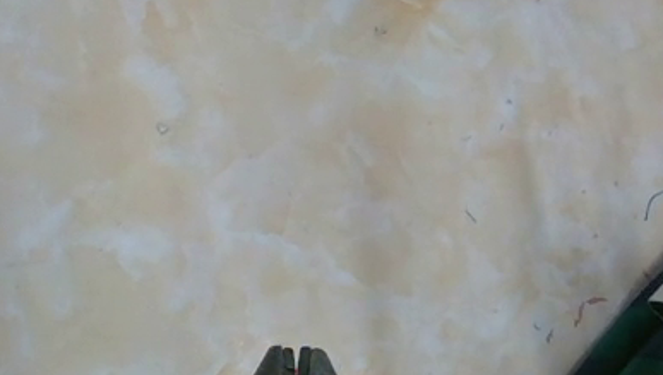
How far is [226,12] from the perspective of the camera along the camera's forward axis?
278mm

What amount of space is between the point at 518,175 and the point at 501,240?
0.03m

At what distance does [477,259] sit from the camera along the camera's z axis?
30.3 cm

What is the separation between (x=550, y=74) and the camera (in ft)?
1.12

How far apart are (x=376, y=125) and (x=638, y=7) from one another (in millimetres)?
166

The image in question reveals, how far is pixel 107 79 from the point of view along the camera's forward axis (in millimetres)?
253

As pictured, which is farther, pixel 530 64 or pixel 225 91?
pixel 530 64

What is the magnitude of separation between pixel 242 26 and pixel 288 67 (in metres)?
0.02

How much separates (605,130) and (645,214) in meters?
0.04

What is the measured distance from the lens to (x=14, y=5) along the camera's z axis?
0.24m

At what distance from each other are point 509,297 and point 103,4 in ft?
0.63

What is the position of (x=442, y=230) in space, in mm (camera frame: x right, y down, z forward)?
(44, 18, 299)

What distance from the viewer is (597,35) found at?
0.36 metres

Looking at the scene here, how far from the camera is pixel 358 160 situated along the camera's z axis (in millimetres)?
289

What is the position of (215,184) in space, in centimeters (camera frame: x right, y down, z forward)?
(-4.1, -0.1, 26.2)

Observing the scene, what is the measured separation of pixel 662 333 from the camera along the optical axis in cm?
32.4

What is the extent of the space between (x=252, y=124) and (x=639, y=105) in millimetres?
197

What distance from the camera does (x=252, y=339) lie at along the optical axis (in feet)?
0.84

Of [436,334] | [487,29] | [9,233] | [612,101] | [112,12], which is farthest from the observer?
[612,101]

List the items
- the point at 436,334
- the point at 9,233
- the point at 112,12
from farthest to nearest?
the point at 436,334, the point at 112,12, the point at 9,233

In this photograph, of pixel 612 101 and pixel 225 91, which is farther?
pixel 612 101

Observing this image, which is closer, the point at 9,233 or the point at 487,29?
the point at 9,233

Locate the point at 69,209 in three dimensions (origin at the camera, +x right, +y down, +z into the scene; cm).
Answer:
(-8.6, 0.7, 23.8)
